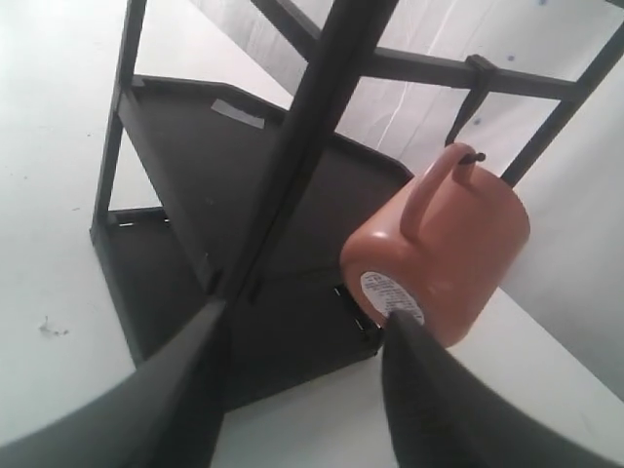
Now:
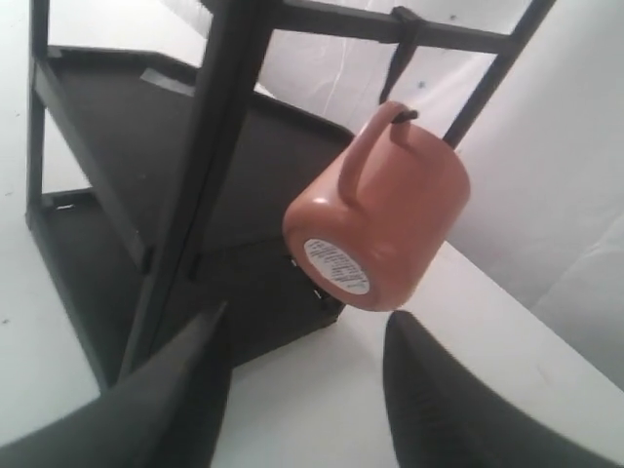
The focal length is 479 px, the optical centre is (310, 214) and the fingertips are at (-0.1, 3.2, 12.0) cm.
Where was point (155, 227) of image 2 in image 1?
[225, 251]
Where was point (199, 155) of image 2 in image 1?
[276, 186]
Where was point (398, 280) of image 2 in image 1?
[453, 317]
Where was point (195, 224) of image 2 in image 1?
[263, 250]
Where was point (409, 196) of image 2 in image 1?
[470, 236]
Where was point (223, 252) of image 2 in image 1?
[284, 278]
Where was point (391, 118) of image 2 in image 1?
[457, 159]
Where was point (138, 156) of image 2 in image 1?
[208, 181]
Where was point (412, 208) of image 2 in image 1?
[472, 247]
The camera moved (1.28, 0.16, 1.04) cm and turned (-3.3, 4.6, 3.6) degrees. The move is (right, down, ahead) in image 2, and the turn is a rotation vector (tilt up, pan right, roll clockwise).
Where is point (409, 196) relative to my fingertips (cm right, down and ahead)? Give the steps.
Match in image 1: (470, 236)
Lens distortion: small
With the camera's turn undone = (470, 236) rotated by (3.3, -4.6, -3.6) degrees = (428, 200)
Disparity in x = 428 − 409 = 19 px
Pixels from centre = 428 − 310 = 118 px
Depth = (focal length × move right − pixels from centre × move ahead) ÷ disparity = (479 × 1.28 − 118 × 1.04) ÷ 19 = (613.12 − 122.72) ÷ 19 = 490.4 ÷ 19 = 25.8 cm
Right of the camera = (x − centre x) × depth ÷ focal length = (409 − 310) × 25.8 ÷ 479 = 5.3 cm
Down from the camera = (y − centre y) × depth ÷ focal length = (196 − 214) × 25.8 ÷ 479 = -1.0 cm
Offset = (right, down, depth) − fingertips = (5.3, -1.0, 25.8) − (-0.1, 3.2, 12.0) = (5.4, -4.2, 13.8) cm
Would closing now pinch that exact spot? no
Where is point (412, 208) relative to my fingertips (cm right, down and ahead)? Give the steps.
Match in image 1: (472, 247)
Lens distortion: small, but the point shifts too little to triangulate reliably
Depth by eye ≈ 26.7 cm
Right of the camera = (x − centre x) × depth ÷ focal length = (412 − 310) × 26.7 ÷ 479 = 5.7 cm
Down from the camera = (y − centre y) × depth ÷ focal length = (208 − 214) × 26.7 ÷ 479 = -0.3 cm
Offset = (right, down, depth) − fingertips = (5.7, -0.3, 26.7) − (-0.1, 3.2, 12.0) = (5.8, -3.5, 14.7) cm
Would closing now pinch that exact spot? no
